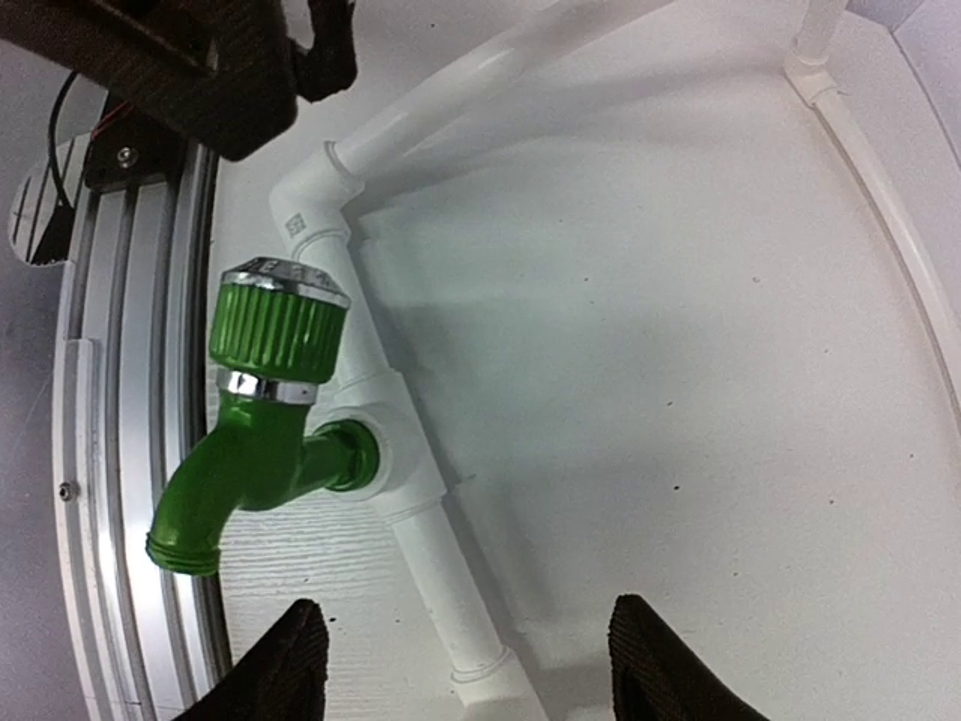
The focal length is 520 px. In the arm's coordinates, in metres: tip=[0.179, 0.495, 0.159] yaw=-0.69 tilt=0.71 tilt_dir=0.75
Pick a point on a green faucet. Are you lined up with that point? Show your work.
Green faucet: pixel (281, 308)
Spot straight below the gripper: (442, 546)
Gap right in the image ≈ -0.047 m
Gap up in the image ≈ 0.070 m
Image right, in the arm's axes = (cos(yaw), sin(yaw)) = (cos(-0.69), sin(-0.69)) = (0.771, -0.637)
Image up, in the arm's axes = (-sin(yaw), cos(yaw)) = (0.637, 0.771)
Move = gap right × image right + gap up × image up = -0.047 × (0.771, -0.637) + 0.070 × (0.637, 0.771) = (0.008, 0.084) m
Target = tip + move = (0.179, 0.495) + (0.008, 0.084) = (0.187, 0.579) m
Length of the move = √(0.008² + 0.084²) = 0.084 m
Lined up (within 0.02 m)? 0.084 ≥ 0.02, so no
